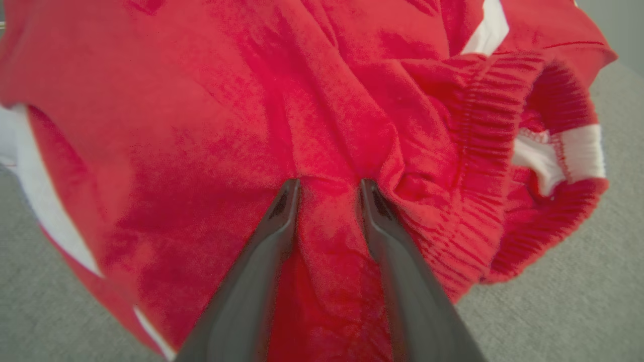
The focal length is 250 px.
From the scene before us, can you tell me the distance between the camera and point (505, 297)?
0.271 feet

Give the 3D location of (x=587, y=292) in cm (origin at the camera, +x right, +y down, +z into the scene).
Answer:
(9.9, 4.4, 8.5)

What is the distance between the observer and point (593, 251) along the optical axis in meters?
0.090

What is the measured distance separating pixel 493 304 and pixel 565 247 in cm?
4.0

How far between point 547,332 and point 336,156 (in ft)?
0.320

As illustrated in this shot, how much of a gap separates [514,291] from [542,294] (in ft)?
0.037

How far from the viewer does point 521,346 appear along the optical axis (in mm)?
78

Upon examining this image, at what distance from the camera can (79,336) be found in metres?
0.077

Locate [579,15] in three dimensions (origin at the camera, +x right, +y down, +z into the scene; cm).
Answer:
(13.0, -8.0, 11.4)

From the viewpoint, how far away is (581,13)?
0.114 metres

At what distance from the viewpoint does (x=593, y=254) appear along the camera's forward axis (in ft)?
0.294

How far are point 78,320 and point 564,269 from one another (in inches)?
6.89

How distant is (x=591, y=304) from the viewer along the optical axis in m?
0.083

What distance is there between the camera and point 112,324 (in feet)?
0.260

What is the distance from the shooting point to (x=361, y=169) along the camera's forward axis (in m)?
0.100

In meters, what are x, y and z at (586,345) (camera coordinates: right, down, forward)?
(0.093, 0.061, 0.079)
